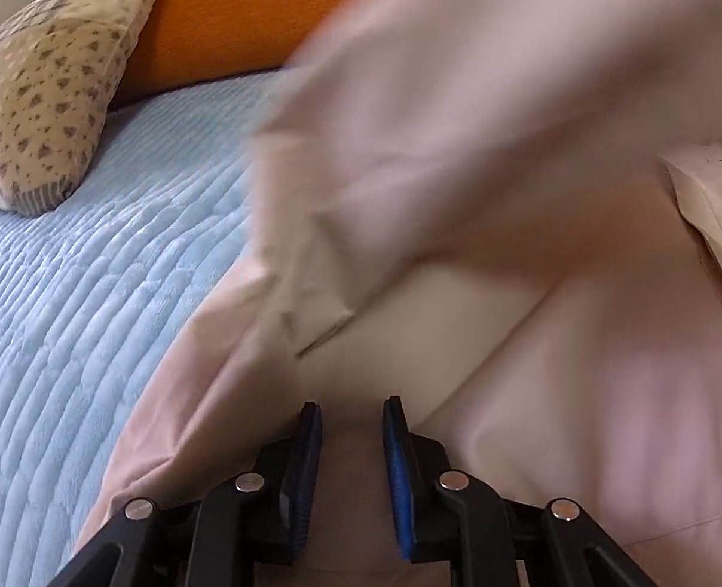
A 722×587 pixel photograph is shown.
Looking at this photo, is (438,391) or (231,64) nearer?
(438,391)

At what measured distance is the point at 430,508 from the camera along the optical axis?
2.73 inches

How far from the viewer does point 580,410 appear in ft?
0.358

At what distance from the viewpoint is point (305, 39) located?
1.329ft

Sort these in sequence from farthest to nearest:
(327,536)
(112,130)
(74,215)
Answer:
(112,130) > (74,215) > (327,536)

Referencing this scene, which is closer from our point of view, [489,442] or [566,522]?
[566,522]

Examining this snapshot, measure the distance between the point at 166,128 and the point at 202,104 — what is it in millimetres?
64

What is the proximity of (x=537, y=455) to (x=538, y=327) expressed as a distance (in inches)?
1.87

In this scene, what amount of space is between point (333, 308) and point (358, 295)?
11 millimetres

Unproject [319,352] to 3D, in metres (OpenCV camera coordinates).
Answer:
(-0.015, 0.022, 0.137)

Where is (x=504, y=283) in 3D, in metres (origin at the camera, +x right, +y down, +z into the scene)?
(0.055, -0.004, 0.138)

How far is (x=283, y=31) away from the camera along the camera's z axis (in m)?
0.396

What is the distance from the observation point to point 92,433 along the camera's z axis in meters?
0.131

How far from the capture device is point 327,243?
148 mm

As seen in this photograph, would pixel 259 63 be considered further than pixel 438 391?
Yes

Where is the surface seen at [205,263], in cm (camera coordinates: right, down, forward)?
(-8.7, -1.8, 19.8)

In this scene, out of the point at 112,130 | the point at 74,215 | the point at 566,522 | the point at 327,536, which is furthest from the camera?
the point at 112,130

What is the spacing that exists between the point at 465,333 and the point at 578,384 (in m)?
0.047

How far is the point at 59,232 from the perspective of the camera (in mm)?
245

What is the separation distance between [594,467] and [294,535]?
100 mm

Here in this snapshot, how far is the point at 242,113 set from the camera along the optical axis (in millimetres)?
354

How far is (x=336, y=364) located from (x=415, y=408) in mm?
33

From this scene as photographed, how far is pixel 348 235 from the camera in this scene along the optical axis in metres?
0.148
